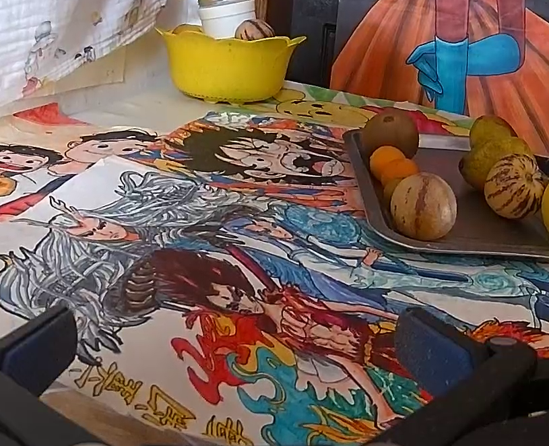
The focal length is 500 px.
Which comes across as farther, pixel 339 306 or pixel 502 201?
pixel 502 201

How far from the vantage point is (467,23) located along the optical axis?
937mm

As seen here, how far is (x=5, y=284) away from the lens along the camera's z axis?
0.201m

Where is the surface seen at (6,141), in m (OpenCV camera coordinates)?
(-0.256, -0.076, 0.425)

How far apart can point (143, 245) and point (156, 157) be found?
181 millimetres

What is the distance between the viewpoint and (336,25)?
39.10 inches

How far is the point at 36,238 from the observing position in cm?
26.3

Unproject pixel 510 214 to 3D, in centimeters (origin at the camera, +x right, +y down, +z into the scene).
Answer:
(19.1, -0.4, 37.3)

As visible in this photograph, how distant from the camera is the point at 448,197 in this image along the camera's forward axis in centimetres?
33.1

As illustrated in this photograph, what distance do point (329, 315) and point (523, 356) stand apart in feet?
0.506

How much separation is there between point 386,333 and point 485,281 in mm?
92

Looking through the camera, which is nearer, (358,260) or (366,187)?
(358,260)

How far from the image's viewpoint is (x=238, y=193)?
379 mm

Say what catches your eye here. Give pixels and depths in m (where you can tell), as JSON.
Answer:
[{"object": "kiwi", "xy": [391, 133], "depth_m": 0.444}, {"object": "yellow bowl", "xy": [225, 63], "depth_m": 0.639}, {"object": "metal tray", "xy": [475, 230]}]

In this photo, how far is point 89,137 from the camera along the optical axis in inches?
19.09

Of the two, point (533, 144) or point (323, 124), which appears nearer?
point (323, 124)

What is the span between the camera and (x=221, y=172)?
428 mm

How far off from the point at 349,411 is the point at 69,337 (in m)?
0.108
